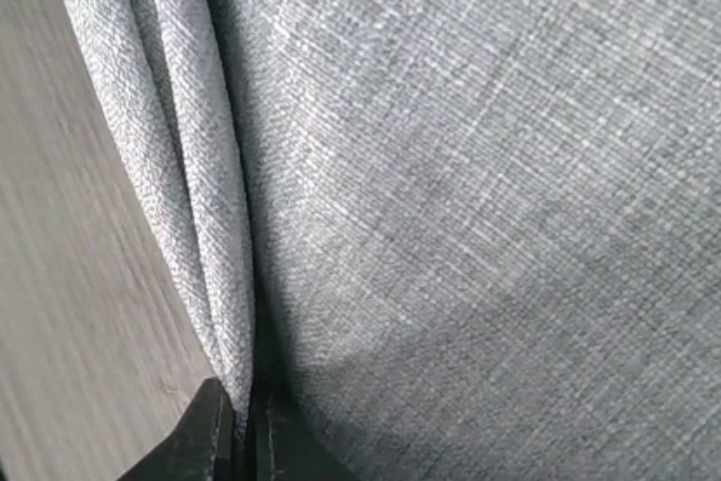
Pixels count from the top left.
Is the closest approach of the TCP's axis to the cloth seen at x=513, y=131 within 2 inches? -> Nope
